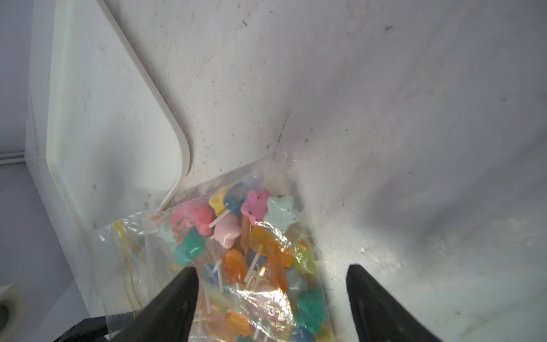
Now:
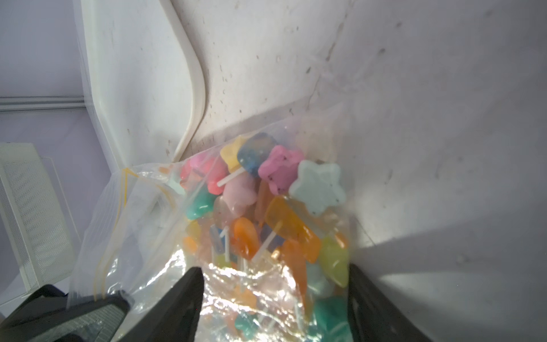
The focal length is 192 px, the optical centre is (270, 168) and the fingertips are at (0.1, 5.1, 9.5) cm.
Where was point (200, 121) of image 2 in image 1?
[184, 177]
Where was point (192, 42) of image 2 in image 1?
[178, 119]
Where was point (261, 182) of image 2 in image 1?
[243, 218]
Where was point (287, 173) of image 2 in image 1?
[261, 207]
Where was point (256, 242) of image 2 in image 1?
[245, 266]
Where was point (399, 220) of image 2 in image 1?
[331, 233]
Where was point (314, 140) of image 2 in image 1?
[274, 183]
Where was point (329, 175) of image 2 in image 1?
[287, 203]
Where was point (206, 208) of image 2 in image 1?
[197, 250]
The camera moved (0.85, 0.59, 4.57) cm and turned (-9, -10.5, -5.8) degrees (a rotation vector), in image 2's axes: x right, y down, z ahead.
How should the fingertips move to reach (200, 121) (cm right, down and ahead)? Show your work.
Match in image 1: (184, 177)
Lens distortion: small
Without the rotation = (184, 177) rotated by (9, 10.5, 5.8) degrees = (224, 141)
Shift in x = 224 - 200 = 24 px
Pixels from centre = 224 - 270 = -46 px
Depth = (focal length * move right - pixels from centre * move ahead) / shift = (192 * 0.85 - (-46) * 4.57) / 24 = (163.2 - (-210.22)) / 24 = 373.42 / 24 = 15.6 cm
Right of the camera ~ -5.7 cm
Down from the camera ~ -3.5 cm
Offset = (right, down, depth) - fingertips = (-5.7, -3.5, 15.6) - (0.1, 5.1, 9.5) = (-5.8, -8.6, 6.1) cm
If I closed now, would that point be between the fingertips? no
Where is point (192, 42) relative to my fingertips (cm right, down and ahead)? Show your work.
Match in image 1: (178, 119)
Lens distortion: small
Without the rotation = (178, 119) rotated by (9, 10.5, 5.8) degrees = (221, 82)
Shift in y = 82 - 42 = 40 px
Pixels from centre = 82 - 168 = -86 px
Depth = (focal length * move down - pixels from centre * move ahead) / shift = (192 * 0.59 - (-86) * 4.57) / 40 = (113.28 - (-393.02)) / 40 = 506.3 / 40 = 12.7 cm
Right of the camera ~ -5.1 cm
Down from the camera ~ -7.8 cm
Offset = (right, down, depth) - fingertips = (-5.1, -7.8, 12.7) - (0.1, 5.1, 9.5) = (-5.2, -12.9, 3.2) cm
If I closed now, would that point be between the fingertips? no
